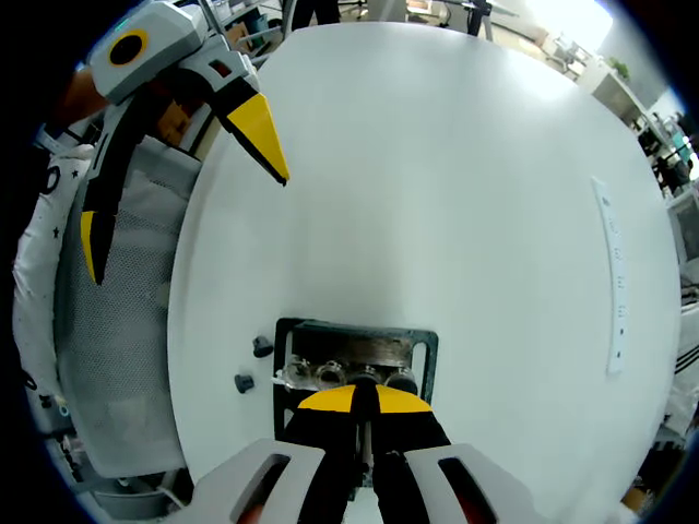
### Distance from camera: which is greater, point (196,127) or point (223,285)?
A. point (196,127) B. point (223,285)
A.

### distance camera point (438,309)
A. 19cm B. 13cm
A.

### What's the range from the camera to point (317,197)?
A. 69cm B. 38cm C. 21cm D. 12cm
C.

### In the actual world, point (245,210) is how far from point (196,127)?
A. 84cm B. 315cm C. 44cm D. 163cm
D.

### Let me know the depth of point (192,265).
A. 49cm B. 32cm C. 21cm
C.

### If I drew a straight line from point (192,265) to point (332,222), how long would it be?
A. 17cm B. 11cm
A.

